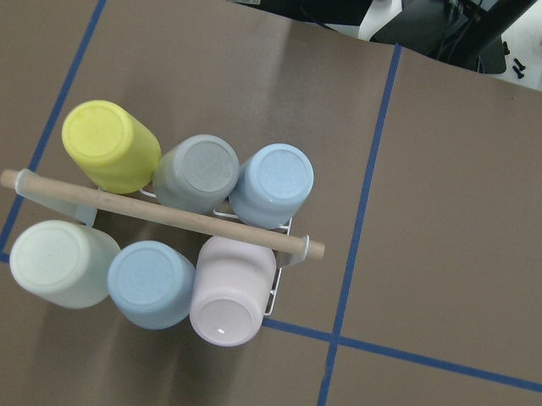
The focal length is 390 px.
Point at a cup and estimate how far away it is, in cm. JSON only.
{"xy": [61, 260], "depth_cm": 29.2}
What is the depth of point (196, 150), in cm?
32.8
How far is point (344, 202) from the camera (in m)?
0.494
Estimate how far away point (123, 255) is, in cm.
29.9
